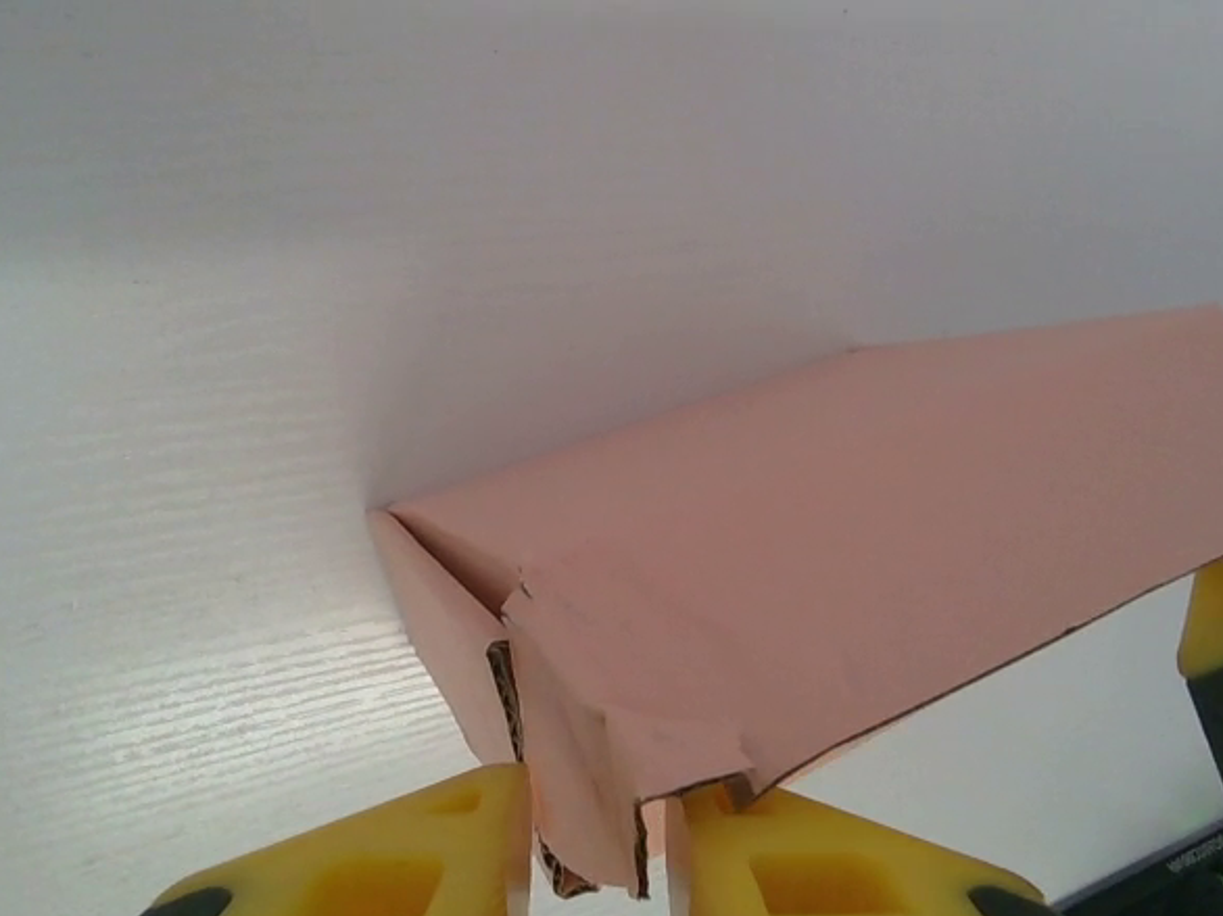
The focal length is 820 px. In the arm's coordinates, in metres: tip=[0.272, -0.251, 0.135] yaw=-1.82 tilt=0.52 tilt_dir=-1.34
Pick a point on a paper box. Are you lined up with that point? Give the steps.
Paper box: at (706, 593)
Spot straight below the gripper: (381, 569)
Offset right in the picture ~ 0.013 m
Offset up in the picture ~ 0.024 m, after correcting for the viewing angle (in raw pixels, the point is below the landing spot)
Picture right, in the arm's axes = (cos(yaw), sin(yaw)) = (cos(-1.82), sin(-1.82)) = (-0.247, -0.969)
Picture up, in the arm's axes = (-sin(yaw), cos(yaw)) = (0.969, -0.247)
Move = offset right * picture right + offset up * picture up = 0.013 * (-0.247, -0.969) + 0.024 * (0.969, -0.247) = (0.020, -0.019) m
Target = tip + move = (0.272, -0.251) + (0.020, -0.019) = (0.292, -0.270) m
Distance to move = sqrt(0.020**2 + (-0.019)**2) = 0.028 m
Lined up (within 0.02 m)? 0.028 >= 0.02, so no
